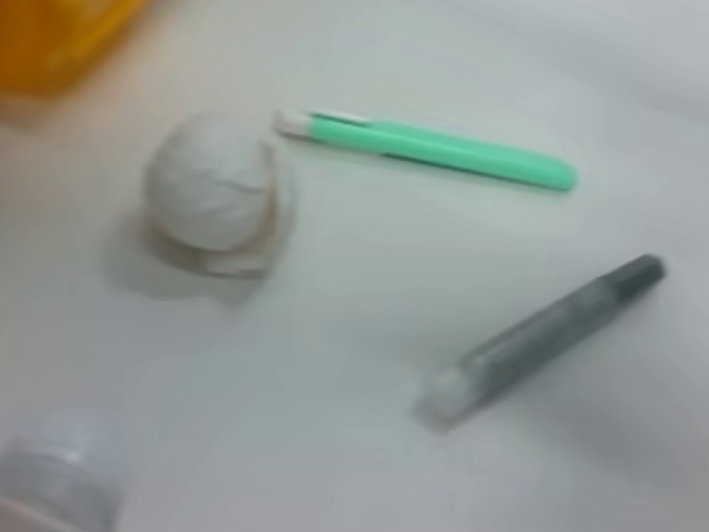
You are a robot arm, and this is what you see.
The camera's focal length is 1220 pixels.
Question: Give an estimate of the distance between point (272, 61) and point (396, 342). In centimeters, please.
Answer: Around 17.4 cm

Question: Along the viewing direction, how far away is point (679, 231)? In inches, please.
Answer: Around 20.5 in

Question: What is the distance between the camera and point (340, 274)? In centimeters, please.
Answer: Around 43.7 cm

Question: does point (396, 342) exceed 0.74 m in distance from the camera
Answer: No

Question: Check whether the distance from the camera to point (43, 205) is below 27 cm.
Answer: No

